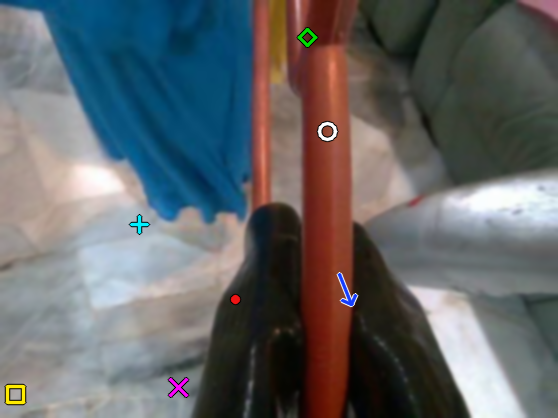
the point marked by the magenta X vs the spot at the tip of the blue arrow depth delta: 64.1 cm.
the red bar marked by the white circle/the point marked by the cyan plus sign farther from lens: The point marked by the cyan plus sign.
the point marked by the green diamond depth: 6.3 cm.
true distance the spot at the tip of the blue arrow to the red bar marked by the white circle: 3.0 cm.
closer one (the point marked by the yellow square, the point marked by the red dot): The point marked by the red dot.
